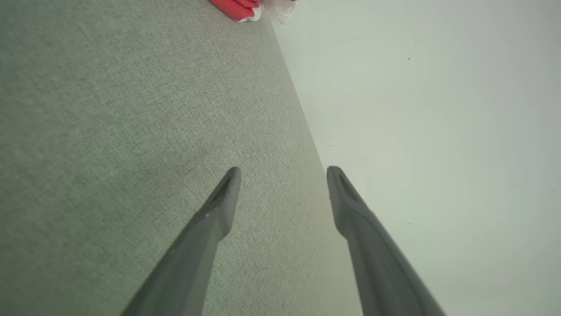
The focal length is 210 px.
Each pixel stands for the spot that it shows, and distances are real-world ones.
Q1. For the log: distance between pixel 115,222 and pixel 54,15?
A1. ~10.9 centimeters

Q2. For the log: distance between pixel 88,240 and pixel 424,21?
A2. ~67.3 centimeters

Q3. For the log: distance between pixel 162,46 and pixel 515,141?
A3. ~82.7 centimeters

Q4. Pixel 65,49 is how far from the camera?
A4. ~9.9 centimeters

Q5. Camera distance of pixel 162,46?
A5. ~14.7 centimeters

